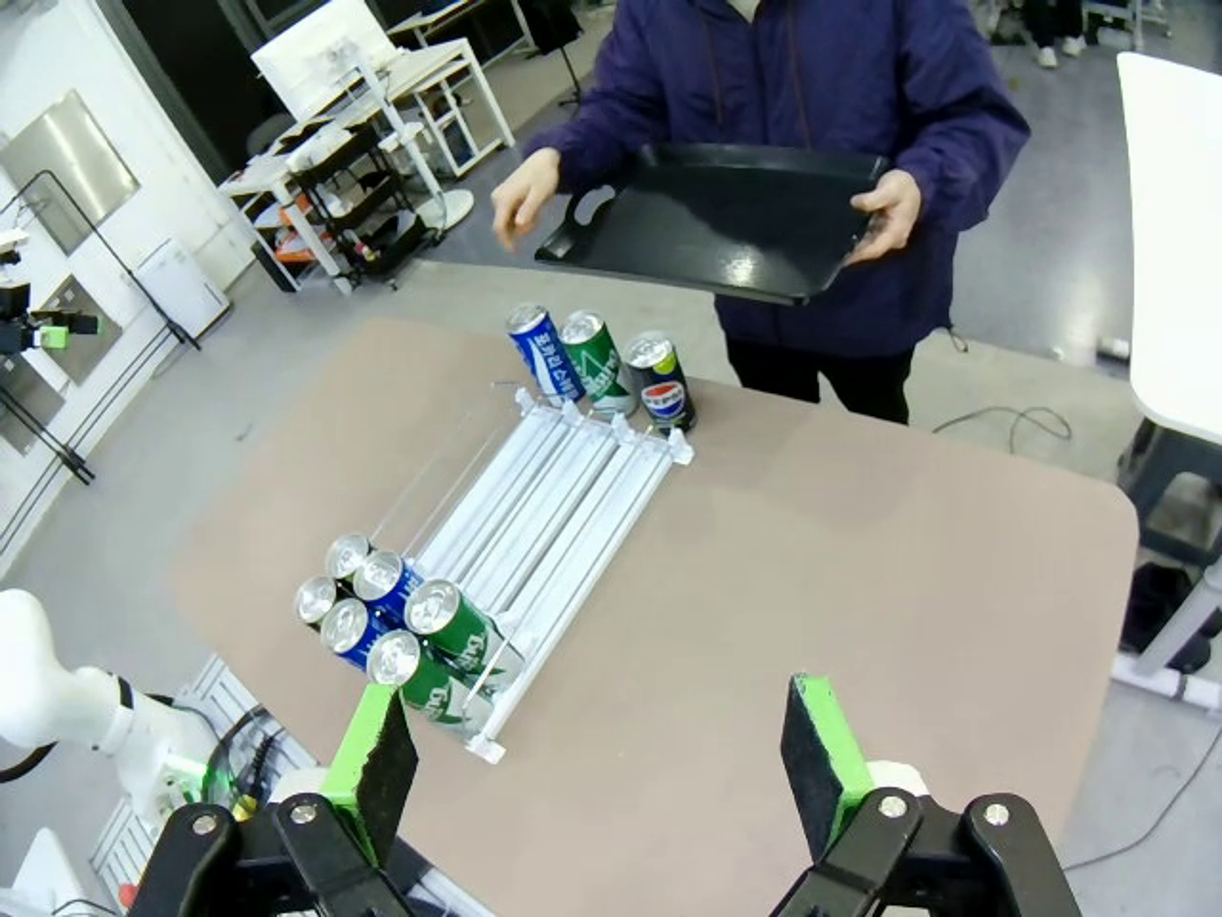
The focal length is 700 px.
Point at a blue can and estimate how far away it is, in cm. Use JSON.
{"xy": [531, 329], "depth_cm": 76.0}
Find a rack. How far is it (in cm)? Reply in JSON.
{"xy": [545, 501], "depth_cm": 76.2}
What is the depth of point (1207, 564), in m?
1.151
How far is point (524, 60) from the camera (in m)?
4.553
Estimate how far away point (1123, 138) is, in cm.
213.4
